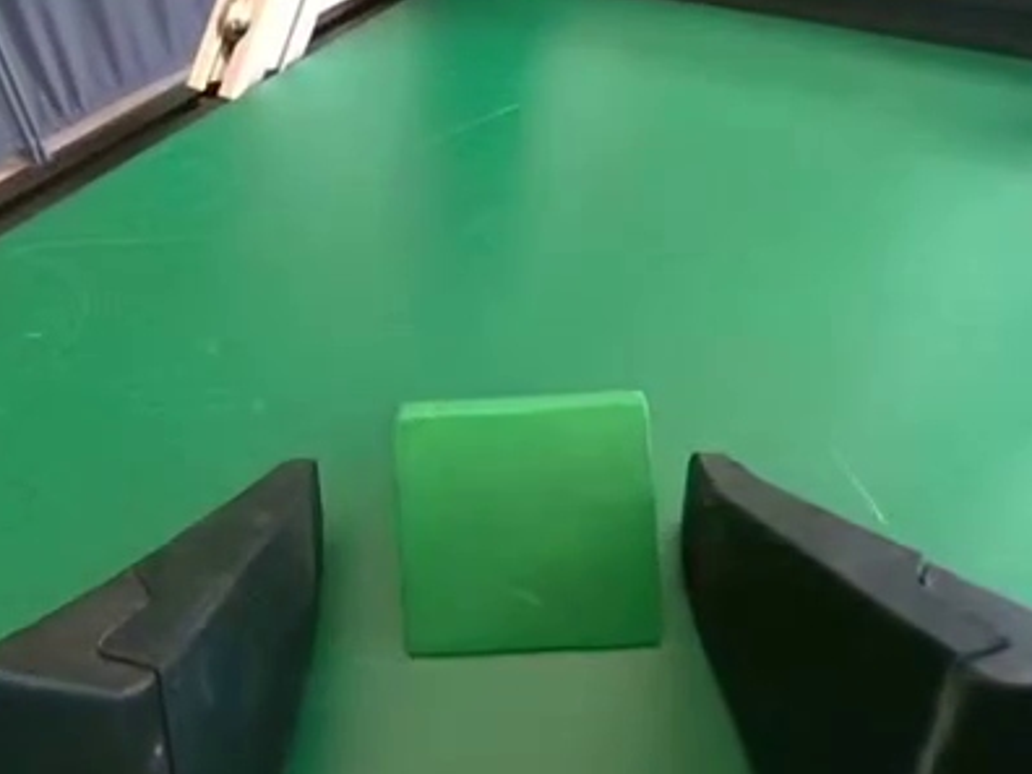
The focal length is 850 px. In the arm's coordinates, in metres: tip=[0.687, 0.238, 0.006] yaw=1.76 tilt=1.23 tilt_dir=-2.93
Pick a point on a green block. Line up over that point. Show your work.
Green block: pixel (525, 519)
Going straight down, the gripper lands at: (512, 490)
Error right in the picture ≈ 0.000 m
Error up in the picture ≈ -0.008 m
Picture right, in the arm's axes = (cos(yaw), sin(yaw)) = (cos(1.76), sin(1.76)) = (-0.188, 0.982)
Picture up, in the arm's axes = (-sin(yaw), cos(yaw)) = (-0.982, -0.188)
Move = error right * picture right + error up * picture up = 0.000 * (-0.188, 0.982) + (-0.008) * (-0.982, -0.188) = (0.008, 0.002) m
Goal = tip + move = (0.687, 0.238) + (0.008, 0.002) = (0.695, 0.240) m
Length of the move = sqrt(0.008^2 + 0.002^2) = 0.008 m
Lined up before moving (within 0.02 m)? 0.008 < 0.02, so yes
